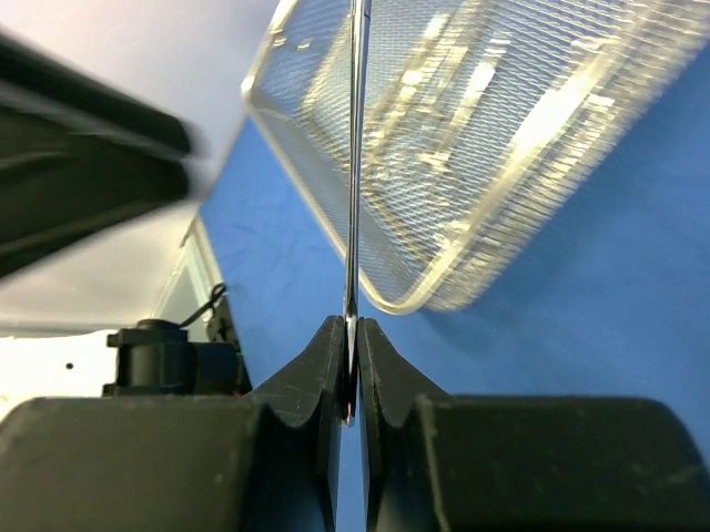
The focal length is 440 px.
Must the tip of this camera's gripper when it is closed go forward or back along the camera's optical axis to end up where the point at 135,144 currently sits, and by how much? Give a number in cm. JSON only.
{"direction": "back", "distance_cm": 3.3}

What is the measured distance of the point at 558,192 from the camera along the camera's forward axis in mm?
254

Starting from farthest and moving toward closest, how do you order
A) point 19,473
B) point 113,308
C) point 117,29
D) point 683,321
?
point 113,308 > point 117,29 > point 683,321 > point 19,473

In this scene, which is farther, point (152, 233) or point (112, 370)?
point (152, 233)

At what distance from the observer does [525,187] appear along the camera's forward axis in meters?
0.236

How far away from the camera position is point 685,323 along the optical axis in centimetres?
21.1

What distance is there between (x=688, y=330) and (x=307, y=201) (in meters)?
0.257

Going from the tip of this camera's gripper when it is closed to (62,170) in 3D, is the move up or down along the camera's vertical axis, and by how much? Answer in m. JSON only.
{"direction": "up", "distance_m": 0.043}

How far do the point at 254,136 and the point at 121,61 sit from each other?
0.581ft

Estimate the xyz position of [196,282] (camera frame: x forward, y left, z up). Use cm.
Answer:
(66.0, 23.6, -2.6)

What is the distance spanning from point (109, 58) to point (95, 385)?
379mm

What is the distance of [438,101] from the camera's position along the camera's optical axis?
13.68 inches

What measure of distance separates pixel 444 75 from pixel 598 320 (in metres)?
0.220

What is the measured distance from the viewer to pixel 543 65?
0.932 ft

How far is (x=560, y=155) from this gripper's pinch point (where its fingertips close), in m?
0.162

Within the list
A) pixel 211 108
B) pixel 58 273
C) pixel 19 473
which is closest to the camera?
pixel 19 473

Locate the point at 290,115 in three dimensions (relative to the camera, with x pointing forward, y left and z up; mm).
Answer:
(498, 71, 170)

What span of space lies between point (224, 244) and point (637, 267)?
1.644ft

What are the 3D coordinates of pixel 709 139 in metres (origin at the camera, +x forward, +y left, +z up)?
(0.215, -0.177, 0.063)

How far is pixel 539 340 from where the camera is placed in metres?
0.262

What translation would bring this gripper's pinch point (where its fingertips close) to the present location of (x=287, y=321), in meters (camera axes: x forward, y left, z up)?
(0.313, 0.066, -0.042)

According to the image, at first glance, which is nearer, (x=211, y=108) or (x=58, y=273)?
(x=211, y=108)

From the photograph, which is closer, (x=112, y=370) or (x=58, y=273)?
(x=112, y=370)

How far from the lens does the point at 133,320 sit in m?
0.786

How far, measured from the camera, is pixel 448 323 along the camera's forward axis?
0.311 m

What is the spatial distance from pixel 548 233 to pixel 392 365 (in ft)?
0.683

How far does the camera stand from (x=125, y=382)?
0.407m
